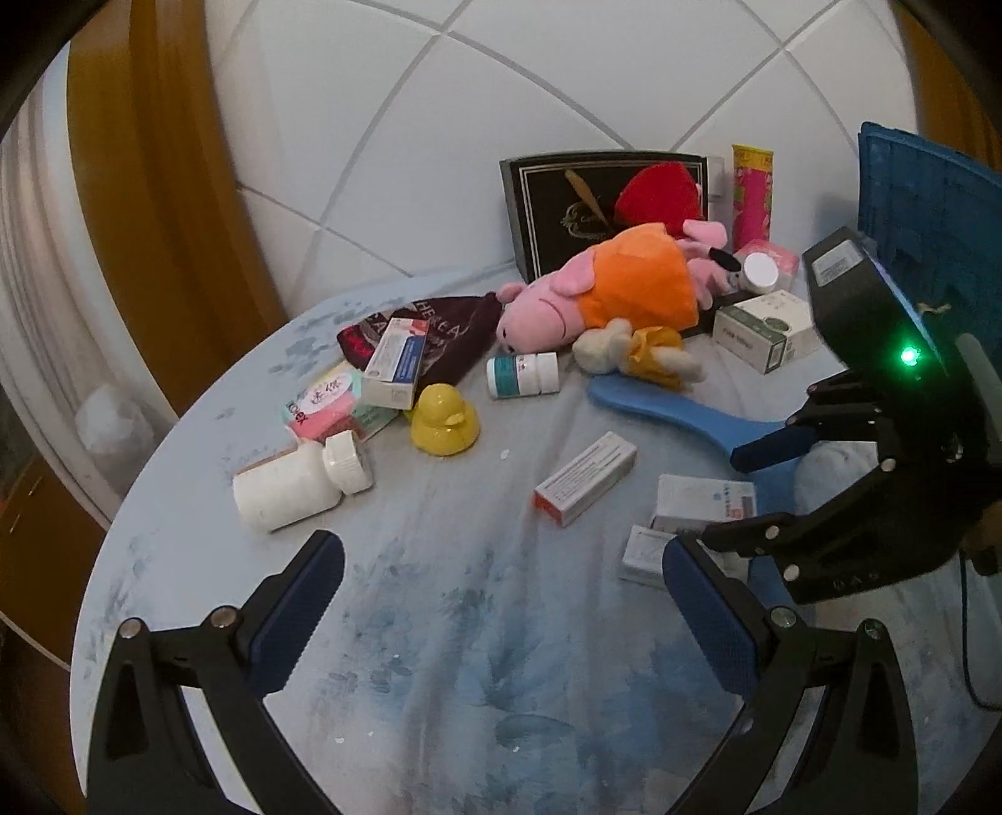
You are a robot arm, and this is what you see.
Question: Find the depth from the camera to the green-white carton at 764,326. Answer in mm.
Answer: 293 millimeters

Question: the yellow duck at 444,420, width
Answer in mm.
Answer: 51 millimeters

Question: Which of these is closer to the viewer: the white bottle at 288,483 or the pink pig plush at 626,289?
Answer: The white bottle

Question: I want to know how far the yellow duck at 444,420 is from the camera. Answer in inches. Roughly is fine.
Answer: 11 inches

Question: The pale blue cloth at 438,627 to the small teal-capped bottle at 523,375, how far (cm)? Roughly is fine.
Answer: 20 centimeters

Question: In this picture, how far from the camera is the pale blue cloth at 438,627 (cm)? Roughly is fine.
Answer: 19 centimeters

